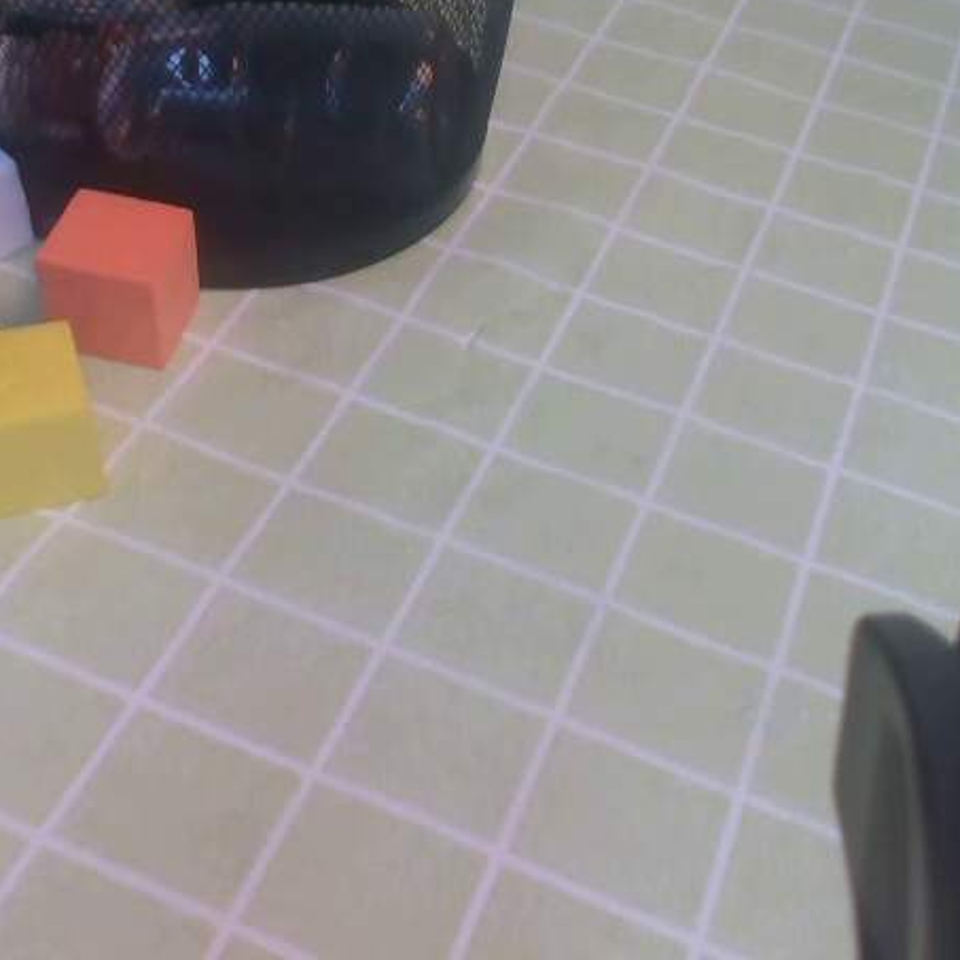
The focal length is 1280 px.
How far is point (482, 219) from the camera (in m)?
0.466
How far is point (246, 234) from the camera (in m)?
0.424
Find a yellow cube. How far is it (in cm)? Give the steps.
Location: (20, 418)
Edge pixels: (2, 332), (39, 506)
Span in pixels = √((39 - 2)² + (506 - 332)²) = 178 px
True span ≈ 4.9 cm
Distance = focal length × true span / span in pixels = 1280 × 4.9 / 178 = 35.2 cm
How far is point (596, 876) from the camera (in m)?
0.305
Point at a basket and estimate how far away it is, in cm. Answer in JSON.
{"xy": [293, 92], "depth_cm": 40.7}
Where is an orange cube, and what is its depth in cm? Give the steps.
Location: (119, 255)
Edge pixels: (36, 261), (198, 294)
Span in pixels = √((198 - 36)² + (294 - 261)²) = 165 px
True span ≈ 5.2 cm
Distance = focal length × true span / span in pixels = 1280 × 5.2 / 165 = 40.3 cm
